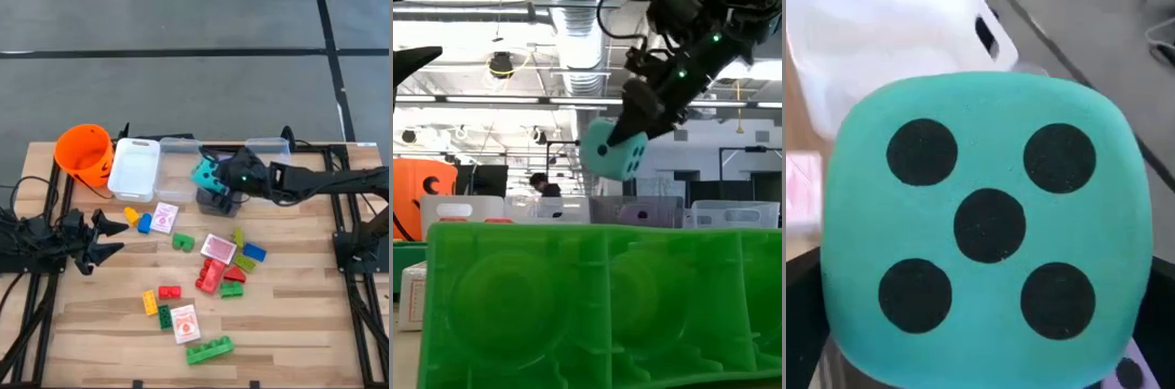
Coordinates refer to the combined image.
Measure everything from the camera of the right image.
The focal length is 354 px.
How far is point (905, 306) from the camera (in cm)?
7.8
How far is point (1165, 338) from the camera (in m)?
0.082
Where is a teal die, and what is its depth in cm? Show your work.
Location: (985, 229)
Opposite edges: (825, 230), (1150, 230)
Apparent size = 1150 - 825 = 325 px
Actual size ≈ 7.3 cm
Distance from the camera = focal length * actual size / apparent size = 354 * 7.3 / 325 = 8.0 cm
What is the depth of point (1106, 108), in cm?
7.9
